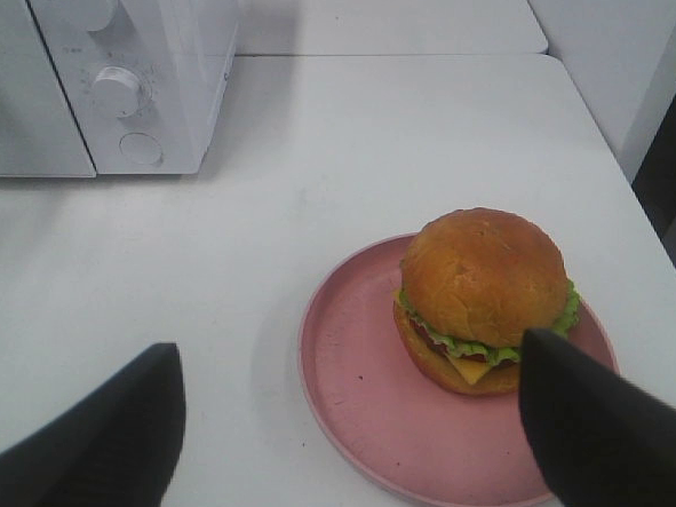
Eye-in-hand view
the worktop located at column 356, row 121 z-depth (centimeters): 59.6
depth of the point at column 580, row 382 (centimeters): 9.6
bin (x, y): Not in view
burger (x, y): column 484, row 298
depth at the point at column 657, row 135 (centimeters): 52.7
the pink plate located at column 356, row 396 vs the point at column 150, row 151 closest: pink plate located at column 356, row 396
